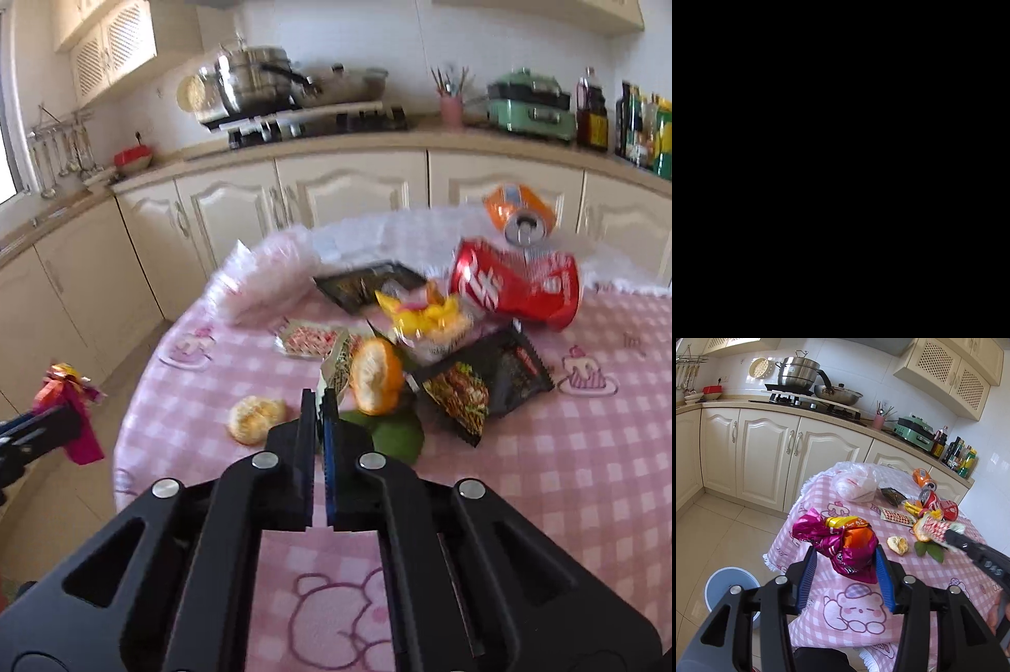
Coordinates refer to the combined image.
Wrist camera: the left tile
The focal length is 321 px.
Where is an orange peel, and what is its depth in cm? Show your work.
Location: (375, 375)
Opposite edges: (377, 337), (377, 415)
Size in pixels = 415 - 337 = 78 px
True size: about 4.0 cm
Distance from the camera = focal length * true size / size in pixels = 321 * 4.0 / 78 = 16.5 cm
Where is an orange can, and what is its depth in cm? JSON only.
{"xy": [521, 214], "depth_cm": 28.5}
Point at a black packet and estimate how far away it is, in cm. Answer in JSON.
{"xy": [368, 283], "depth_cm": 27.3}
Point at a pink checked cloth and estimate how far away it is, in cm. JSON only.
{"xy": [550, 466], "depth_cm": 12.6}
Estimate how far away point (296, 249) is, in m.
0.279
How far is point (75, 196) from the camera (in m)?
1.328
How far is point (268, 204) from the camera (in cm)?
90.5
